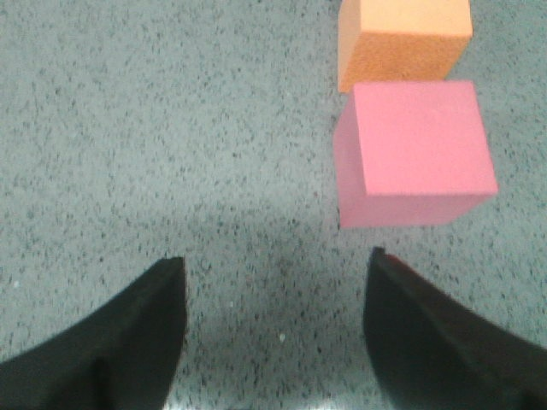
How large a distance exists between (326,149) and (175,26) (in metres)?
0.13

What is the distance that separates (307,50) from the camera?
279mm

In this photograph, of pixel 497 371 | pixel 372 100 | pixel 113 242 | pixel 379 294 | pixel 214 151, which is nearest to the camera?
pixel 497 371

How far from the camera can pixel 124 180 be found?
24.3 centimetres

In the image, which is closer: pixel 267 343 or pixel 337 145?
pixel 267 343

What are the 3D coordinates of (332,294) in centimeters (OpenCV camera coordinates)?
(3.1, 5.8, 22.5)

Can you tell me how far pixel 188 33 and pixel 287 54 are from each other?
0.07 m

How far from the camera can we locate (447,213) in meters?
0.21

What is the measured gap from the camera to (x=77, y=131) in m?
0.25

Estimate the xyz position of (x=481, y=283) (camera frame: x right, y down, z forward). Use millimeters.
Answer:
(113, 53, 230)

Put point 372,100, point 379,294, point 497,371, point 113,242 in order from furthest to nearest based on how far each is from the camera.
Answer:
point 113,242 > point 372,100 > point 379,294 > point 497,371

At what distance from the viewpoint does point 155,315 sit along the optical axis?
9.1 centimetres

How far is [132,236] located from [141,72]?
0.11 metres

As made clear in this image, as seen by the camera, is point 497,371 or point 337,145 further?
point 337,145

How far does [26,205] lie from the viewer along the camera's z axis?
0.23 meters

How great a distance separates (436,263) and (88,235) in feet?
0.63

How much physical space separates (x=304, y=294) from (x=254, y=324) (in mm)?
31

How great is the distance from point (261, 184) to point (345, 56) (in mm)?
90

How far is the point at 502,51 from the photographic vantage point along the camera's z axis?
0.28 m

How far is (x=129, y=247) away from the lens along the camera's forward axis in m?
0.23

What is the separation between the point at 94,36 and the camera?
276 mm

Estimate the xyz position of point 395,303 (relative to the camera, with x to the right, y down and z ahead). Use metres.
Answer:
(0.028, 0.027, 0.096)
